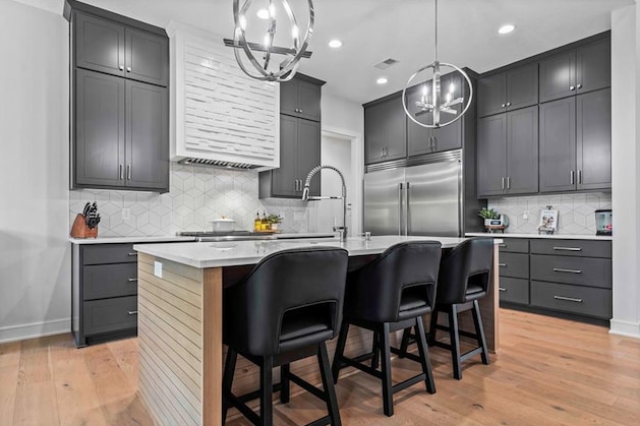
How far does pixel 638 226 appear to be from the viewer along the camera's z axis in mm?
3371

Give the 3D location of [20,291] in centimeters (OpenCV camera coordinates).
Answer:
(-254, 67, 319)

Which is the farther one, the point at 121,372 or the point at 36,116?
the point at 36,116

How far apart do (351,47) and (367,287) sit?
3.00 m

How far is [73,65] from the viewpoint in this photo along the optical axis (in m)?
3.20

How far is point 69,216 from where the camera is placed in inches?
134

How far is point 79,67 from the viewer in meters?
3.22

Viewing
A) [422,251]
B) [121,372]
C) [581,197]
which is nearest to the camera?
[422,251]

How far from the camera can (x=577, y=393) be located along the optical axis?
218cm

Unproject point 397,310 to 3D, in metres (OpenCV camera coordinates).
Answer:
(0.39, 0.49, 1.90)

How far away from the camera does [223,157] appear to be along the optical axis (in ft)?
12.8

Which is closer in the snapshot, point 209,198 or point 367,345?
point 367,345

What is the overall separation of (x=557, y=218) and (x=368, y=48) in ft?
9.43

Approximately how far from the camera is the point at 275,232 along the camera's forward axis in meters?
4.45

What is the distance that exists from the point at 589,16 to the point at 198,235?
4191mm

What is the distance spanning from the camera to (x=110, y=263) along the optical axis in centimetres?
307

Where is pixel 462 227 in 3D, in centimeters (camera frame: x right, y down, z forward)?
(172, 17, 456)

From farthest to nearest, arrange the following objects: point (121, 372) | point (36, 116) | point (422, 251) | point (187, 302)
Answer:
point (36, 116)
point (121, 372)
point (422, 251)
point (187, 302)

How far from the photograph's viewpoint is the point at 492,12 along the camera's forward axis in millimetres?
3345

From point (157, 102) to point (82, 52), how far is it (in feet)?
2.26

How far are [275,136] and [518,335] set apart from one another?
316 cm

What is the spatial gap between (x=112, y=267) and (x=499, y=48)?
435cm

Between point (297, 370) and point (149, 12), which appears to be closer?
point (297, 370)
